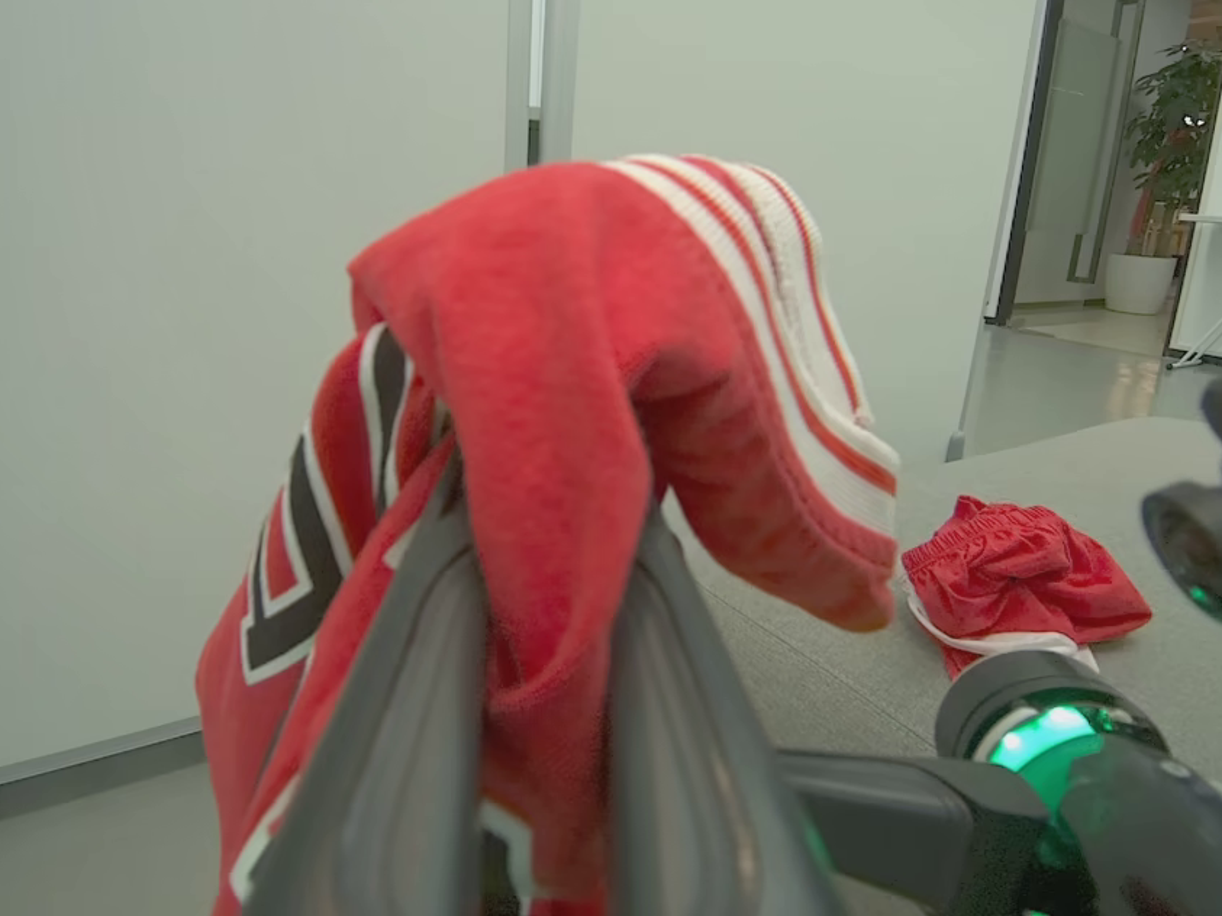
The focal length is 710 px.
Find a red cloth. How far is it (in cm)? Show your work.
Position in the image: (1006, 573)
Edge pixels: (1024, 630), (1029, 507)
Apparent size = √((1029 - 1024)² + (630 - 507)²) = 123 px
True size ≈ 8.4 cm
Distance from the camera = focal length · true size / apparent size = 710 · 8.4 / 123 = 48.5 cm
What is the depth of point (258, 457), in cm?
75.1
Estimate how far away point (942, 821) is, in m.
0.110
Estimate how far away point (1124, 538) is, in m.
0.639
